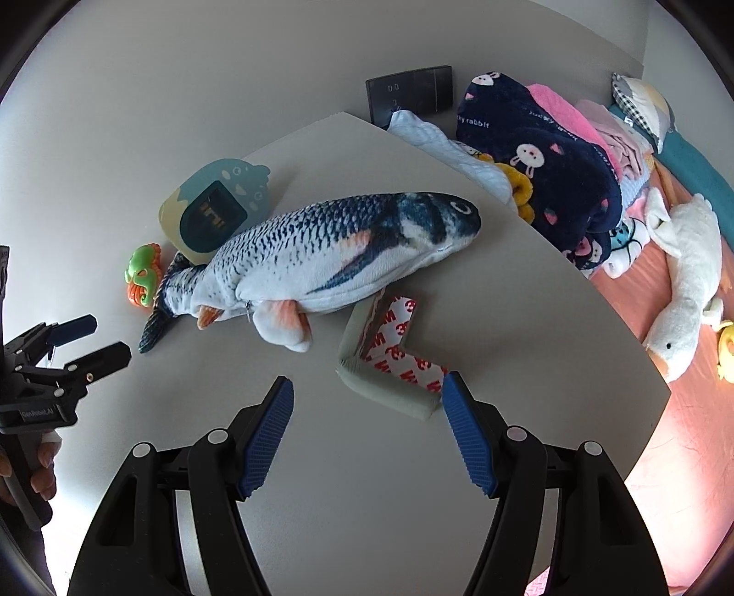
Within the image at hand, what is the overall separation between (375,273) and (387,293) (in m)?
0.04

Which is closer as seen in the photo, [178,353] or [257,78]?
[178,353]

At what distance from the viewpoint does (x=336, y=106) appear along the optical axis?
317 millimetres

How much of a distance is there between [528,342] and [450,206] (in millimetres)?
97

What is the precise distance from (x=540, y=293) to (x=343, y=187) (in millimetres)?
189

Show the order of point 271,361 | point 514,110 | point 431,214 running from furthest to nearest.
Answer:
point 514,110 > point 271,361 > point 431,214

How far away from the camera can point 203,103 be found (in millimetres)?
218

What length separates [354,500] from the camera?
130 millimetres

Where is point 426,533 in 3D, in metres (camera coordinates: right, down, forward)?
(0.032, 0.124, 0.116)

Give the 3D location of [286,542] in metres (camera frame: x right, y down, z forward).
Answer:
(-0.049, 0.139, 0.119)

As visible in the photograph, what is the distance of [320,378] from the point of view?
0.540 feet

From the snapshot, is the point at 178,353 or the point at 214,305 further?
the point at 178,353

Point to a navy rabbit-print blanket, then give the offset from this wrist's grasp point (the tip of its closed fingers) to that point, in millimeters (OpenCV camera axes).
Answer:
(537, 155), offset (226, -242, 156)

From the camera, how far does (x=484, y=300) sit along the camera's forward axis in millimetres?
174

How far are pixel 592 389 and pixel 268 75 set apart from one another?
43.9 cm

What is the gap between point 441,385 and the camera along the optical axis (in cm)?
14.4

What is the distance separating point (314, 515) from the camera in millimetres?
127

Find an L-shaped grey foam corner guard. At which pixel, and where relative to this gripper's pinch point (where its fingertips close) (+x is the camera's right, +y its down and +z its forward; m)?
(390, 362), offset (0.011, -0.007, 0.022)

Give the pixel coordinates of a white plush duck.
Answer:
(689, 284)

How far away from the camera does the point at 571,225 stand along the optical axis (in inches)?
11.11
